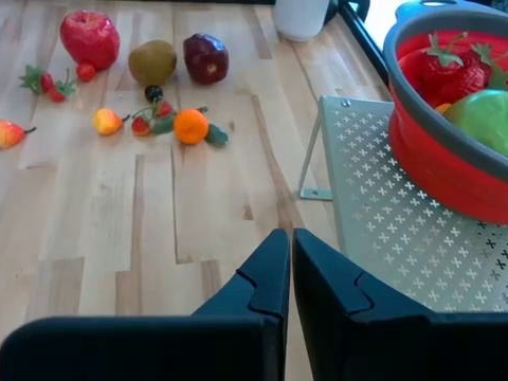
<question>I need the width of the kiwi at (152,58).
a) 0.04 m b) 0.07 m</question>
<answer>b)</answer>
<question>Does the orange fruit at (189,123) have a width larger than 0.1 m?
a) Yes b) No</question>
<answer>b)</answer>
<question>From this vantage point, how far off is the orange fruit at (189,123)?
a) 0.93 m b) 2.05 m c) 0.19 m d) 0.43 m</question>
<answer>d)</answer>
